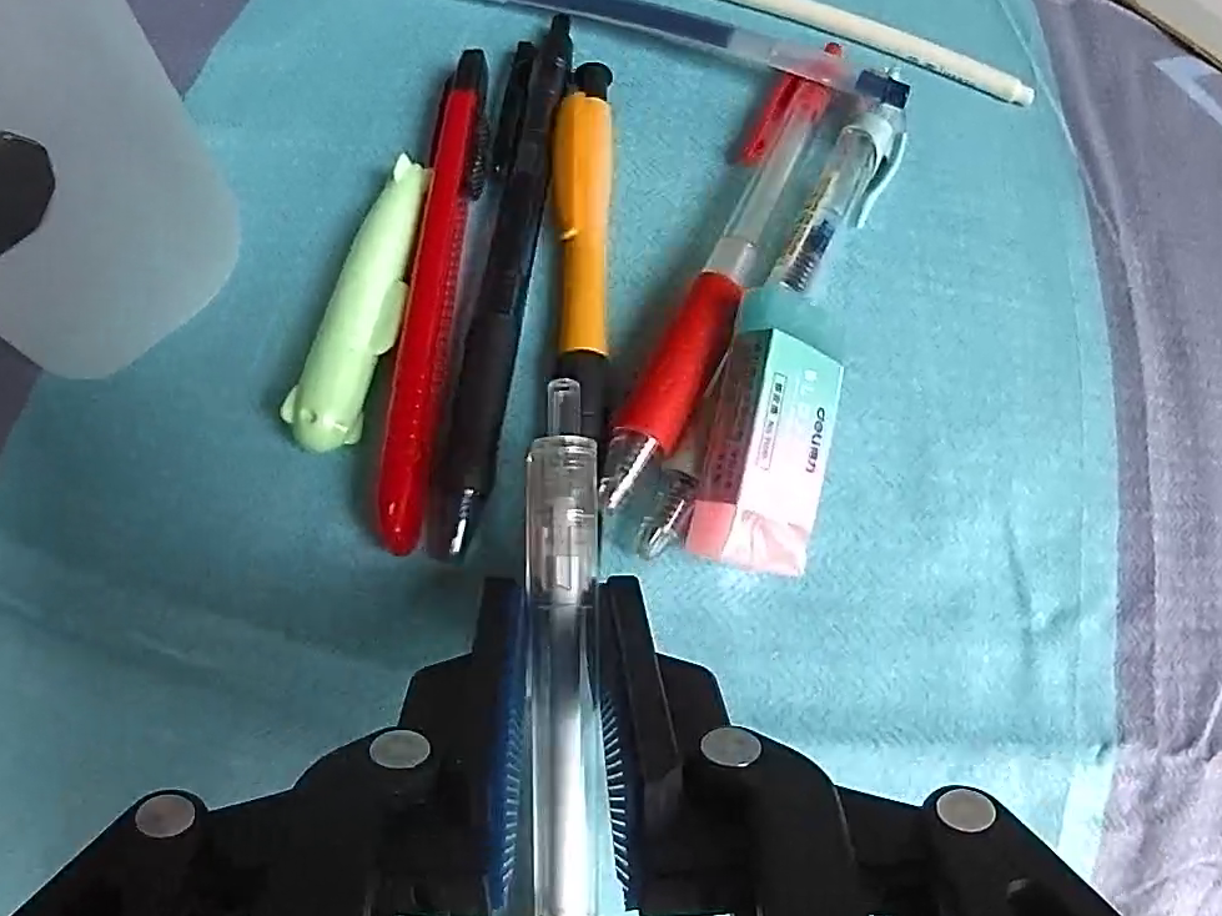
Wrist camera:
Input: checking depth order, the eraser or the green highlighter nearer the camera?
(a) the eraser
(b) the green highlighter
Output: a
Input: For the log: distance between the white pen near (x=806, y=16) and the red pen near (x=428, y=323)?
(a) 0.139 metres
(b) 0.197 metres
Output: a
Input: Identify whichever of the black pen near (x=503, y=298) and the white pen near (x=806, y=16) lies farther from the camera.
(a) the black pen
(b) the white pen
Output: b
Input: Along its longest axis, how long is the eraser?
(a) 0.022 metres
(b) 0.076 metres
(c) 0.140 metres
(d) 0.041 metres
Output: d
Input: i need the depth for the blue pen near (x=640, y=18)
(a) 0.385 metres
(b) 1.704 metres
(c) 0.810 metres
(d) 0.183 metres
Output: d
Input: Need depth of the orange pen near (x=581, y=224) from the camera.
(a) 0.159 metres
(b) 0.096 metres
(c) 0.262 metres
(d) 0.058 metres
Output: a
